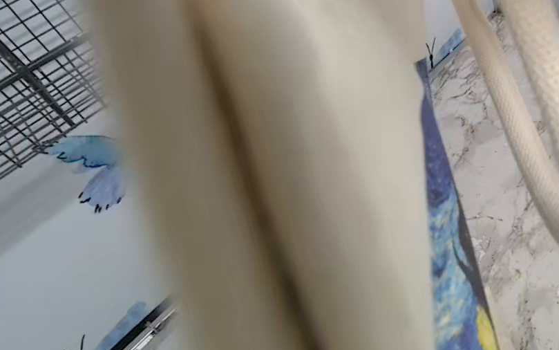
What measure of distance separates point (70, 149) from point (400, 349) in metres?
0.48

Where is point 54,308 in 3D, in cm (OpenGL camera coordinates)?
(-20.5, -11.6, -55.0)

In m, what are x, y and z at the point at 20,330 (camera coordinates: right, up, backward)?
(-0.228, -0.130, -0.543)

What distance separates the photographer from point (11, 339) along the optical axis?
542 mm

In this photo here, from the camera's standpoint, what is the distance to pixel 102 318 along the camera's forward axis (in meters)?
0.58

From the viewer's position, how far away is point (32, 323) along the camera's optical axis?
21.47 inches

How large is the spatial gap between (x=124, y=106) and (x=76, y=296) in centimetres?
53.7

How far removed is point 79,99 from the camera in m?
0.48

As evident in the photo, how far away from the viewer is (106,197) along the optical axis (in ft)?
1.74

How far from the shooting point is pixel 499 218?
437mm

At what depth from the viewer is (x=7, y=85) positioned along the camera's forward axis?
438 millimetres

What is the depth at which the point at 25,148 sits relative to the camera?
47.5cm

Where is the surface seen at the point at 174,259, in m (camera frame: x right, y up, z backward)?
(-0.011, -0.009, -0.064)

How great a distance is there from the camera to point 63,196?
0.51m
